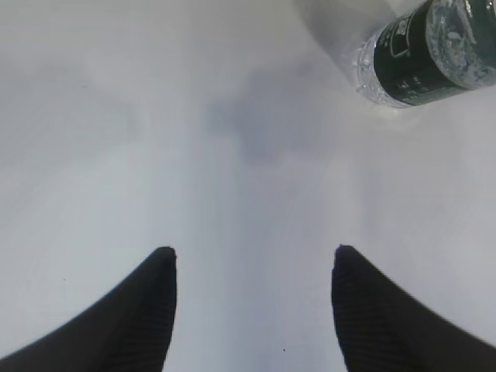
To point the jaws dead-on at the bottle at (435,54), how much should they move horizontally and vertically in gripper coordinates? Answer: 8.8 cm right / 6.0 cm up
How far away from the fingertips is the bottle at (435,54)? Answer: 14.2 cm
